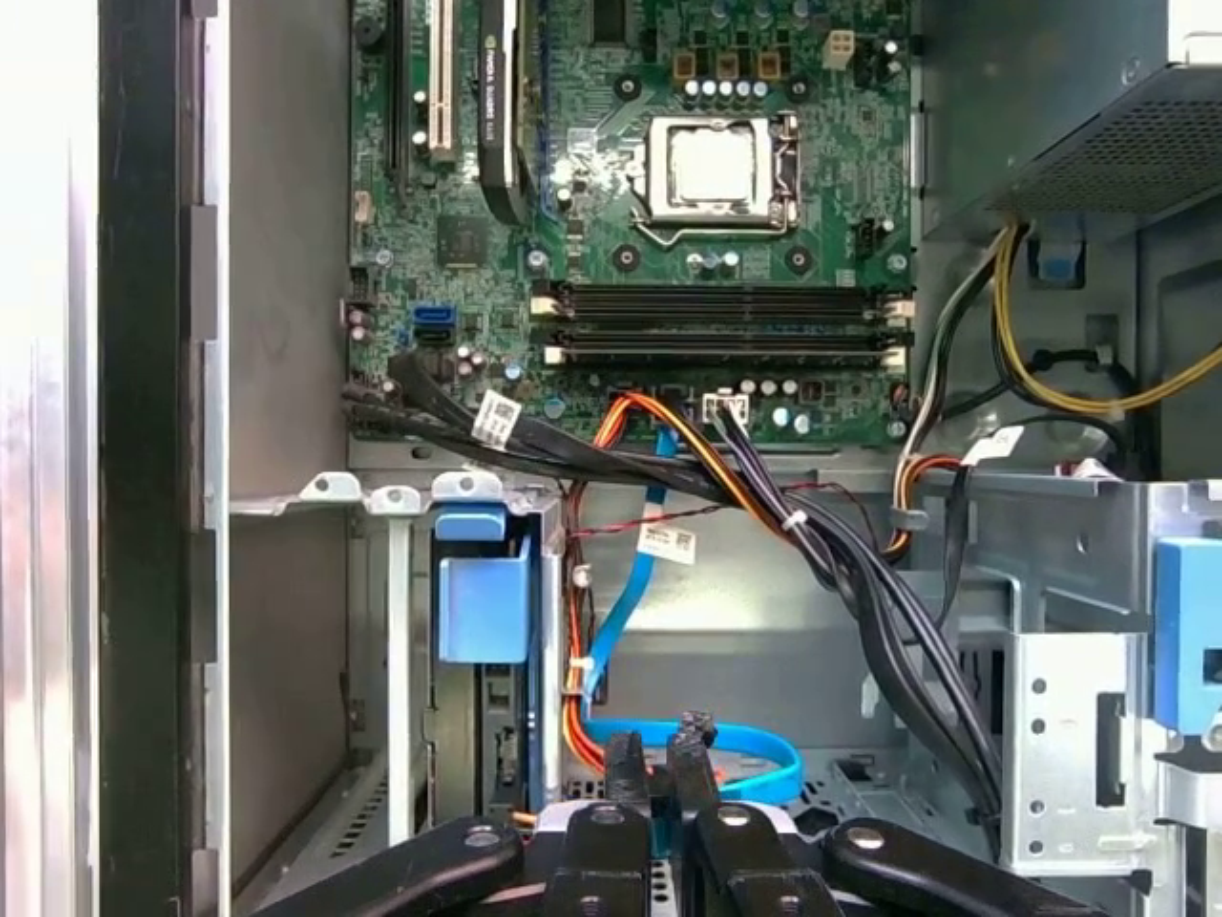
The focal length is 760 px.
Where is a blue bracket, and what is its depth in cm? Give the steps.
Pixel: (1186, 562)
Opposite edges: (1187, 537), (1187, 734)
Span in the image = 734 − 537 = 197 px
Actual span ≈ 4.7 cm
Depth = focal length × actual span ÷ span in the image = 760 × 4.7 ÷ 197 = 18.1 cm
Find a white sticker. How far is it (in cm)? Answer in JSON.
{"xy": [499, 411], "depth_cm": 25.6}
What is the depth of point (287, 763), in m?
0.262
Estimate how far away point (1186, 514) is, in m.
0.185
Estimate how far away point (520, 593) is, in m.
0.190
